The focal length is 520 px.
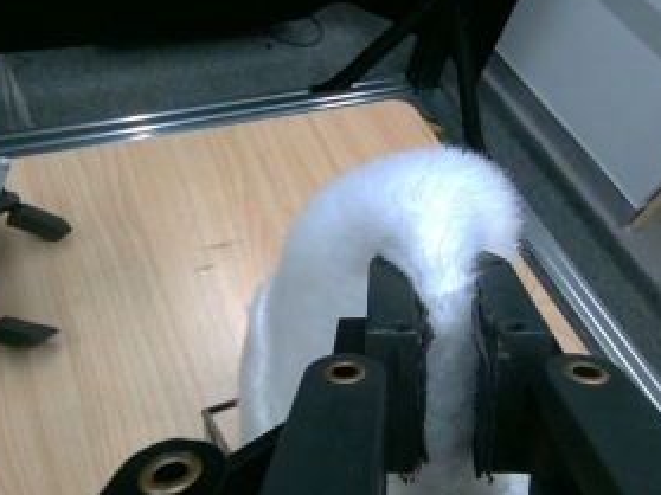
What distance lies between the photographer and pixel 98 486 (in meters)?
0.36

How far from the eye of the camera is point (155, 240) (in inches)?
18.81

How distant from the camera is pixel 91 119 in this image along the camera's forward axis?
1.31 metres

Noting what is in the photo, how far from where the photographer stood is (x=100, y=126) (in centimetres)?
128.5

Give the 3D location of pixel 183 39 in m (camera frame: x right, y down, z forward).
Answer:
(-0.428, -0.618, 1.598)

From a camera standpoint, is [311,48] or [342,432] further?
[311,48]

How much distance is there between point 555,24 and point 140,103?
1.18 metres

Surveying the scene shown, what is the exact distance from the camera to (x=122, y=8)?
4.403 feet

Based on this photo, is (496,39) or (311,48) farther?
(311,48)

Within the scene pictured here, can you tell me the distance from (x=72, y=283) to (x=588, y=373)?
1.477 ft

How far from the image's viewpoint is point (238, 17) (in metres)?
1.56

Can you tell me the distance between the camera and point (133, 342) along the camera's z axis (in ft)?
1.38

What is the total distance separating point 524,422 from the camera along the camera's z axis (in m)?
0.08

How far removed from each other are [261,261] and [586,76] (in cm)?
130.5

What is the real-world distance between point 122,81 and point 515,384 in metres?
1.57

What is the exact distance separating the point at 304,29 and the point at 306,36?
1.53 inches

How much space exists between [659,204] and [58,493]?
57.60 inches

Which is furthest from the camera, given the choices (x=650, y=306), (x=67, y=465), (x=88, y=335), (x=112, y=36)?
(x=112, y=36)

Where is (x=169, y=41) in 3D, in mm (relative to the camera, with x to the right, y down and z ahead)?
(-463, -602, 1580)

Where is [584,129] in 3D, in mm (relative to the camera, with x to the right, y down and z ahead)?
(749, -351, 1447)

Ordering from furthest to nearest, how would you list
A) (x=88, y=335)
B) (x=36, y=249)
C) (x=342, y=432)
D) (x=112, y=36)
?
1. (x=112, y=36)
2. (x=36, y=249)
3. (x=88, y=335)
4. (x=342, y=432)

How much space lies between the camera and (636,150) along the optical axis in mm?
1312

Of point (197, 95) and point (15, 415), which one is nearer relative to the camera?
point (15, 415)
